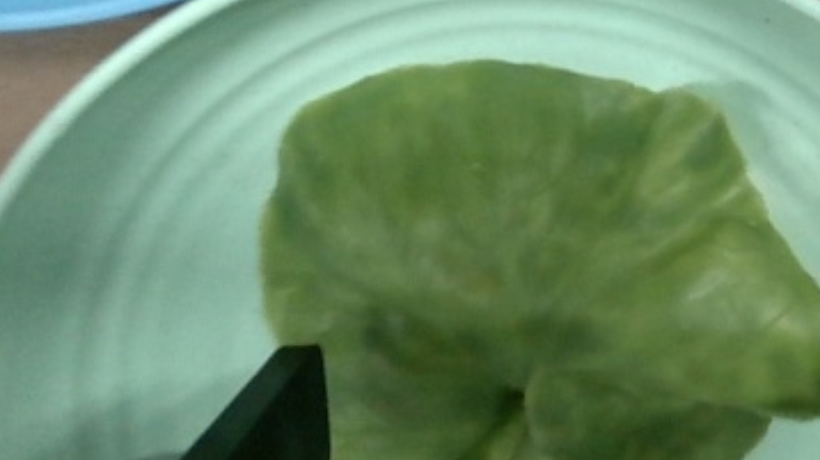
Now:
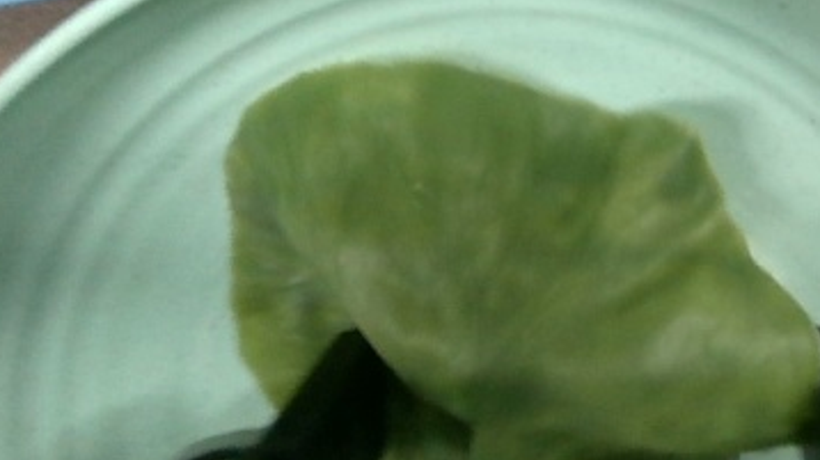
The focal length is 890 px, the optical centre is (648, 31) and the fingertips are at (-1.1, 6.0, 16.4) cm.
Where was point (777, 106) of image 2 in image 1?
[764, 109]
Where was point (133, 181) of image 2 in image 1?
[185, 179]
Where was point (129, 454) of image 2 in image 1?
[176, 419]
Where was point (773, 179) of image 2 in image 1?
[763, 169]
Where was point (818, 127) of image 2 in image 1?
[801, 128]
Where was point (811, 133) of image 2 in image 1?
[795, 133]
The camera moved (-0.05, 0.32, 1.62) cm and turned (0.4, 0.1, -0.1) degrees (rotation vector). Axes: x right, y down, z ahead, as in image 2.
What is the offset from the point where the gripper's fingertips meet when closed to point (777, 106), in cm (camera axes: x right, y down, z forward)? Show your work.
Same point in image 1: (764, 109)
Lens distortion: small
Without the rotation = (764, 109) rotated by (-0.4, -0.1, 0.1) degrees = (762, 115)
Disparity in x = 762 - 777 = -15 px
Pixels from centre = 762 - 648 = 114 px
Depth = (focal length * move right - pixels from centre * move ahead) / disparity = (890 * (-0.05) - 114 * 1.62) / (-15) = (-44.5 - 184.68) / (-15) = -229.18 / (-15) = 15.3 cm
Right of the camera = (x - centre x) * depth / focal length = (777 - 648) * 15.3 / 890 = 2.2 cm
Down from the camera = (y - centre y) * depth / focal length = (106 - 31) * 15.3 / 890 = 1.3 cm
Offset = (right, down, depth) - fingertips = (2.2, 1.3, 15.3) - (-1.1, 6.0, 16.4) = (3.3, -4.7, -1.1) cm
Between the fingers? no
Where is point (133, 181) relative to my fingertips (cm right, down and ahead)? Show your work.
Same point in image 1: (185, 179)
Lens distortion: small
Without the rotation = (185, 179) rotated by (-0.4, -0.1, 0.1) degrees = (182, 185)
Disparity in x = 182 - 133 = 49 px
Pixels from centre = 182 - 648 = -466 px
Depth = (focal length * move right - pixels from centre * move ahead) / disparity = (890 * (-0.05) - (-466) * 1.62) / 49 = (-44.5 - (-754.92)) / 49 = 710.42 / 49 = 14.5 cm
Right of the camera = (x - centre x) * depth / focal length = (133 - 648) * 14.5 / 890 = -8.4 cm
Down from the camera = (y - centre y) * depth / focal length = (181 - 31) * 14.5 / 890 = 2.4 cm
Offset = (right, down, depth) - fingertips = (-8.4, 2.4, 14.5) - (-1.1, 6.0, 16.4) = (-7.3, -3.6, -1.9) cm
Between the fingers? no
